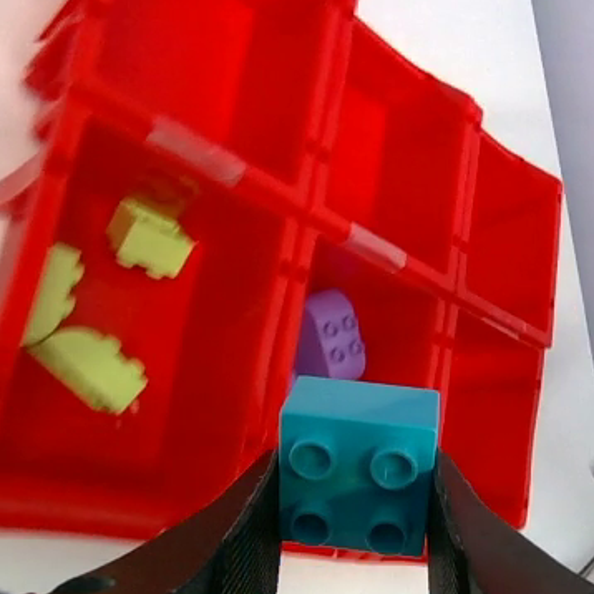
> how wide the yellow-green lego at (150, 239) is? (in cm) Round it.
approximately 4 cm
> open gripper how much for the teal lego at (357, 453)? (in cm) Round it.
approximately 3 cm
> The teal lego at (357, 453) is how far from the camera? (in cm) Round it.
approximately 13 cm
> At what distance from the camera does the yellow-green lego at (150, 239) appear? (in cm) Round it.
approximately 32 cm
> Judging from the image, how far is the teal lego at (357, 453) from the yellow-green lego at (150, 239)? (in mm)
approximately 234 mm
